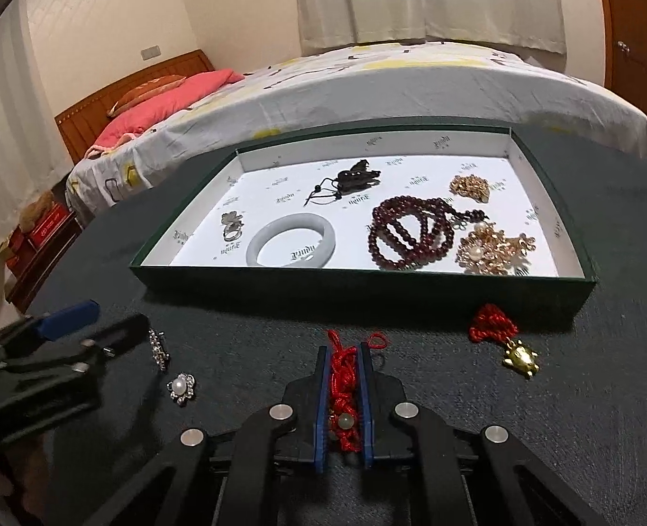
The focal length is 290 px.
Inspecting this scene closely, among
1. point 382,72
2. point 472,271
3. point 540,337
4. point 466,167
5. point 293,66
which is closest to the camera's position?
point 540,337

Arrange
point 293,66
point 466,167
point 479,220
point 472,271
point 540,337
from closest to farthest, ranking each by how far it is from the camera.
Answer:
1. point 540,337
2. point 472,271
3. point 479,220
4. point 466,167
5. point 293,66

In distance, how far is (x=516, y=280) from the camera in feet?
0.363

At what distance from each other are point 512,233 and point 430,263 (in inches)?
2.74

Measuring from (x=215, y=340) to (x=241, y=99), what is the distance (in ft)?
1.981

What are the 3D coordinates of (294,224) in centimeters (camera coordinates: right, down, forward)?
(-2.4, -3.2, 23.6)

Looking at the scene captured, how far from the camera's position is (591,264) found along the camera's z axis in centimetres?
10.2

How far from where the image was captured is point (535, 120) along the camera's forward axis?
0.356 metres

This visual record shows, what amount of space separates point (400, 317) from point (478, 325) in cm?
4.3

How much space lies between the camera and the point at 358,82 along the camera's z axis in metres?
0.451

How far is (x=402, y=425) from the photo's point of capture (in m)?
0.067

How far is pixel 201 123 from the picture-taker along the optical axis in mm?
610

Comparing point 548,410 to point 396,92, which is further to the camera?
point 396,92

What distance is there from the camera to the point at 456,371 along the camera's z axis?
0.123m

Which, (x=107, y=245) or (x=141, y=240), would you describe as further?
(x=107, y=245)

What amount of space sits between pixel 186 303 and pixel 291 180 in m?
0.169

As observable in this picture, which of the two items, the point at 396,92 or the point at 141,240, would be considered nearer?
the point at 141,240

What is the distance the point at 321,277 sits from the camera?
14.7 cm

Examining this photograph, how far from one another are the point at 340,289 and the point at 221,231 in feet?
0.546

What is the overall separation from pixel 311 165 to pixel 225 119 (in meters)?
0.402

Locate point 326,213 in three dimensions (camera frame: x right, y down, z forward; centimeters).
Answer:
(0.2, -4.1, 24.2)

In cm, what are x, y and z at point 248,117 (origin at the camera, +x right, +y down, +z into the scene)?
(-16.7, -31.6, 56.2)

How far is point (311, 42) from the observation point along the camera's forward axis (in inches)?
58.81
